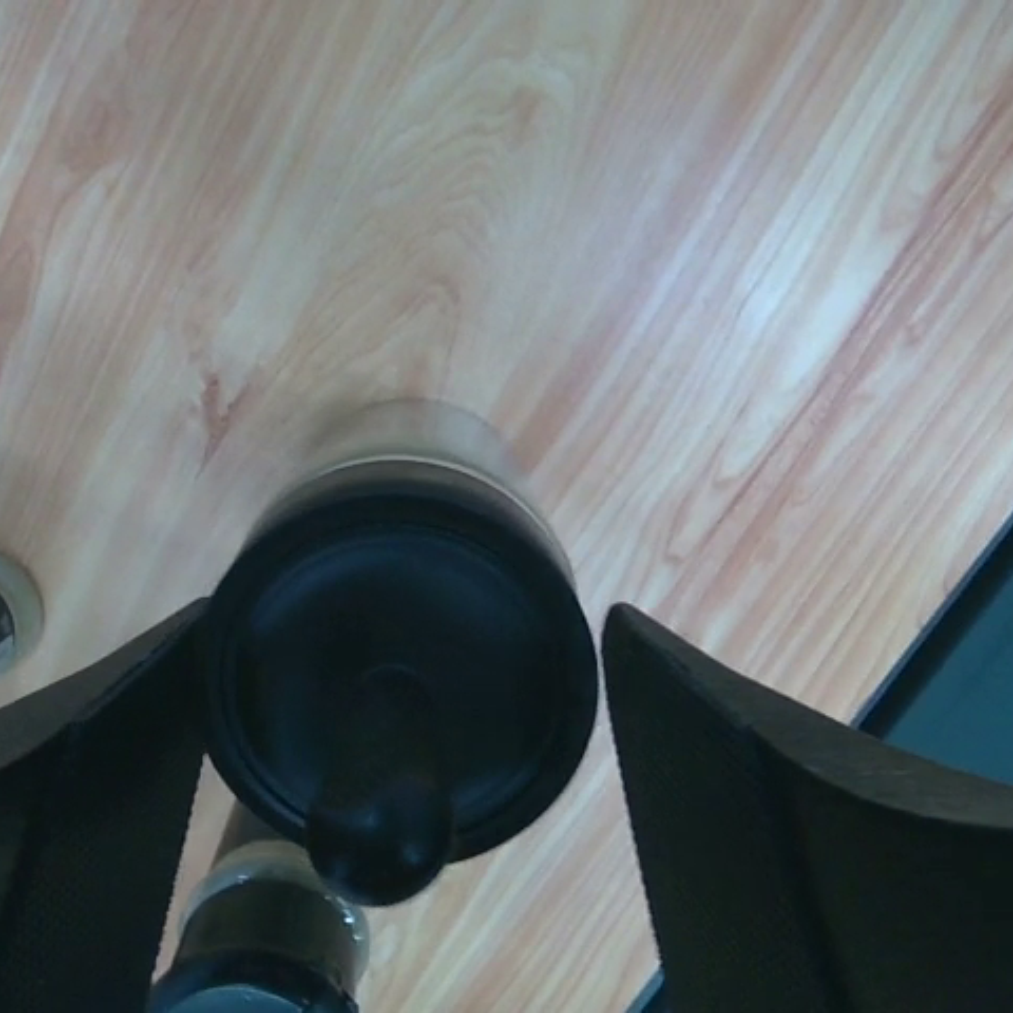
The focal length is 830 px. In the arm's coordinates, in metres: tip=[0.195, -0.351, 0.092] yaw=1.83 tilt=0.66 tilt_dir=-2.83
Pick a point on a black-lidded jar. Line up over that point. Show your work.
Black-lidded jar: at (399, 720)
Where the gripper would land: (411, 626)
Error right in the picture ~ 0.001 m
Error up in the picture ~ 0.003 m
Picture right, in the arm's axes = (cos(yaw), sin(yaw)) = (cos(1.83), sin(1.83)) = (-0.256, 0.967)
Picture up, in the arm's axes = (-sin(yaw), cos(yaw)) = (-0.967, -0.256)
Move = error right * picture right + error up * picture up = 0.001 * (-0.256, 0.967) + 0.003 * (-0.967, -0.256) = (-0.003, 0.000) m
New position = tip + move = (0.195, -0.351) + (-0.003, 0.000) = (0.192, -0.351) m
Distance to move = sqrt((-0.003)**2 + 0.000**2) = 0.003 m
Lined up already (within 0.02 m)? 0.003 < 0.02, so yes
